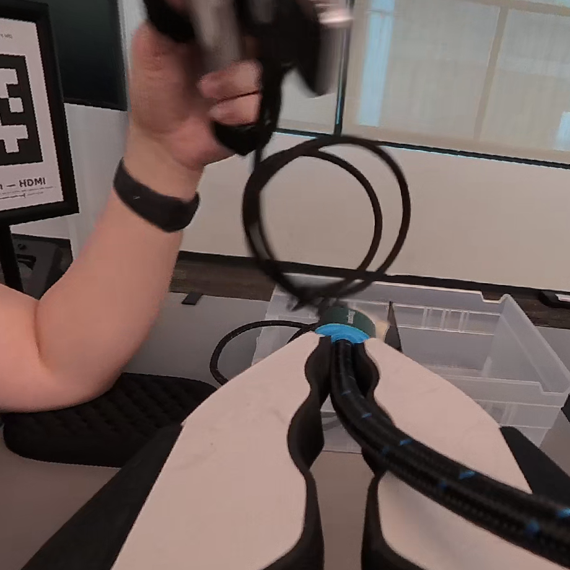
Now find how far pixel (524, 331) is from pixel (499, 495). Measure in centimetres. Roughly is fine. -> 50 centimetres
Now find how far pixel (285, 302) is from pixel (473, 220). Measure in centimetres. Roughly is fine. -> 256 centimetres
how far away is pixel (524, 331) from the camera in this shot
Measure in centimetres. Roughly is fine. -> 51 centimetres
Of pixel (62, 349) and pixel (34, 161), which lies nearer to the camera? -> pixel (62, 349)
Is pixel (285, 302) nearer the camera than pixel (473, 220) is? Write 1 for yes and 0 for no. -> 1
What distance is pixel (505, 244) from the camera at? Measure in centimetres. Roughly is fine. -> 292 centimetres
Give me the depth of pixel (499, 495). Measure in centimetres. Roughly is fine. -> 6 centimetres
Distance from pixel (505, 244) to pixel (62, 349)? Measure in centimetres. Roughly is fine. -> 291 centimetres
